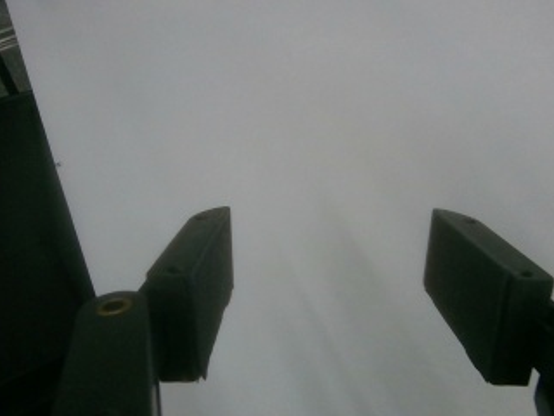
measured depth of the spot at (399, 224)	19.7 cm
estimated depth of the spot at (400, 66)	24.2 cm
camera range to the spot at (127, 61)	25.4 cm
the spot at (485, 66) observed depth	24.0 cm
depth to the spot at (435, 344)	17.2 cm
the spot at (262, 276) depth value	19.0 cm
range to the spot at (269, 323)	18.0 cm
